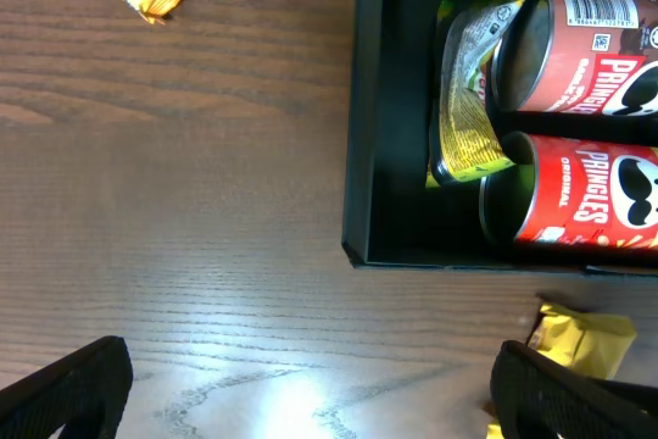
Q: How far is the yellow packet seen at 583,340 from the end of the gripper fingers, in cm? Round it.
A: The gap is 25 centimetres.
